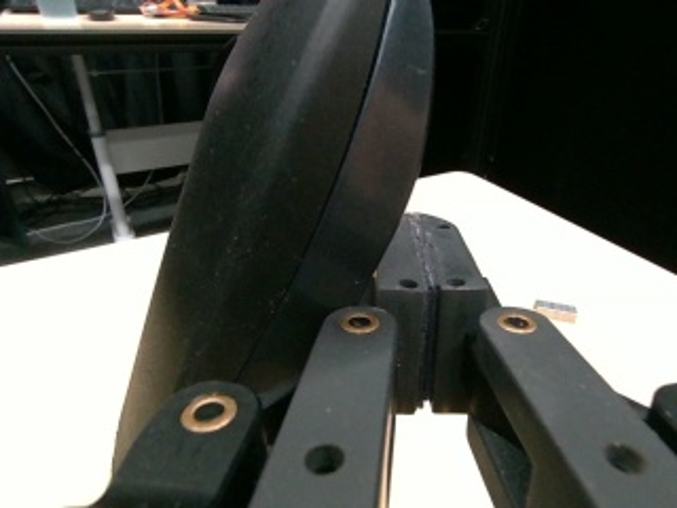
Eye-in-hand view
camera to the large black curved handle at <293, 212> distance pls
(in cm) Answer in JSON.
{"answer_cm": 7.9}

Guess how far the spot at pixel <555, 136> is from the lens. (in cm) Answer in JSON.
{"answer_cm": 116.8}

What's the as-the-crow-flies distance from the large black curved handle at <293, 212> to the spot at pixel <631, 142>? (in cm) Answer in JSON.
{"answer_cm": 113.0}

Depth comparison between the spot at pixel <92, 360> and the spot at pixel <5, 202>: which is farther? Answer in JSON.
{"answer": "spot at pixel <5, 202>"}

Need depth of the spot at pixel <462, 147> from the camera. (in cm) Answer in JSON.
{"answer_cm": 150.3}

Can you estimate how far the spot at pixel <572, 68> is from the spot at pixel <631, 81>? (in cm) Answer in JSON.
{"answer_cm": 17.6}

